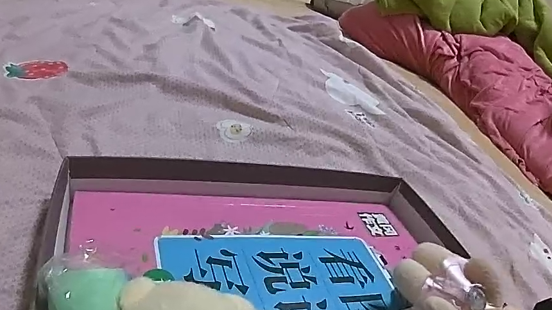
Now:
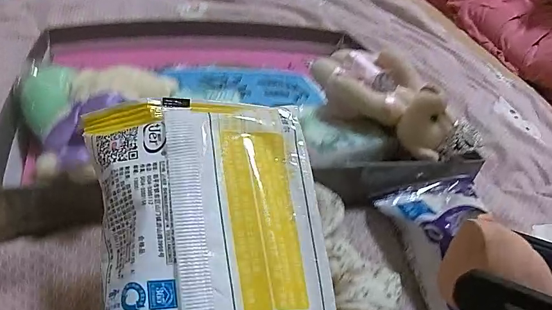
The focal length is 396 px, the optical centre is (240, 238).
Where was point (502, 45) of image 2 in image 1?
[524, 154]
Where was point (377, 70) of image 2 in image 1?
[468, 284]
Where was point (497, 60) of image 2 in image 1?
[520, 171]
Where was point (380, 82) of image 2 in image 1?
[470, 300]
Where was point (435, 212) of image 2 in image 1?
out of view
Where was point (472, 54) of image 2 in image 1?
[501, 173]
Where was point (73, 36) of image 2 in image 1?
[99, 169]
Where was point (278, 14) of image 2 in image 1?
[326, 142]
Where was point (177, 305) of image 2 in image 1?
out of view
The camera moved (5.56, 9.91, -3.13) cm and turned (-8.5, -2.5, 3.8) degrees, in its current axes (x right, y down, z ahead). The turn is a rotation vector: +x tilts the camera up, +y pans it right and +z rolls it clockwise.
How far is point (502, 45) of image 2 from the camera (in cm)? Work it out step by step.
Match in image 1: (524, 154)
Lens distortion: too large to triangulate
Estimated depth ~ 64.1 cm
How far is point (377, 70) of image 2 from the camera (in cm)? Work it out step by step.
Match in image 1: (468, 284)
Lens distortion: too large to triangulate
Estimated depth ~ 23.5 cm
